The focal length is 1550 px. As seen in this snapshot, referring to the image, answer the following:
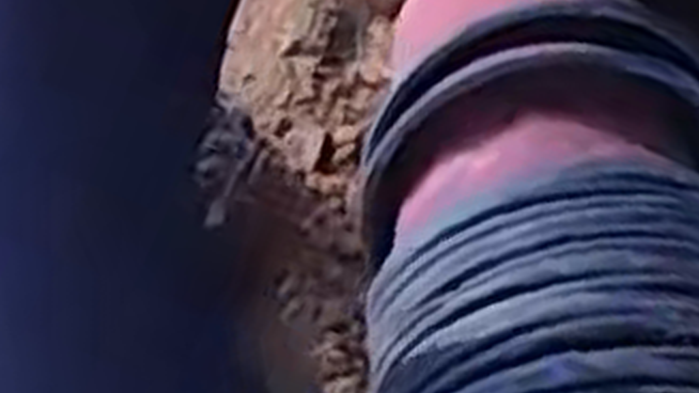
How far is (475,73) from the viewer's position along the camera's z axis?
15.49 inches

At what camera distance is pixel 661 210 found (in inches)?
14.08

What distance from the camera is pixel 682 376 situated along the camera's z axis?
0.328m

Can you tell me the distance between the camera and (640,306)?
1.114 ft

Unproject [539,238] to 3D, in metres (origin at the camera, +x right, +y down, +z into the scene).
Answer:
(0.044, 0.010, 0.354)

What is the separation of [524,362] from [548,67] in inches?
3.58

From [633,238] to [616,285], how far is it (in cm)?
1.4

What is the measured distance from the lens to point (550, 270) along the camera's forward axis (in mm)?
347

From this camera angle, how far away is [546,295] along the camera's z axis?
1.120 feet

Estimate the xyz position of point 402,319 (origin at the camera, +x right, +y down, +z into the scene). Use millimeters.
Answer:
(13, 29, 365)

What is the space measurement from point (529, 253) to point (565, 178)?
2.4 centimetres

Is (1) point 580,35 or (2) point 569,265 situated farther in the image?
(1) point 580,35

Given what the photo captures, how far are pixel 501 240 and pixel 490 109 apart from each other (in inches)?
1.87

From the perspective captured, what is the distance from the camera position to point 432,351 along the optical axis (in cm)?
35.1

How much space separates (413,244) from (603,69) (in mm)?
68

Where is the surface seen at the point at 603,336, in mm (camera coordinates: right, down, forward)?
(55, 30, 334)

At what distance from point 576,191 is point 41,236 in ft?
0.626

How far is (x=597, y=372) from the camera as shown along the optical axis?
1.077 ft

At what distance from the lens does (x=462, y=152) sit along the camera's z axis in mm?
392
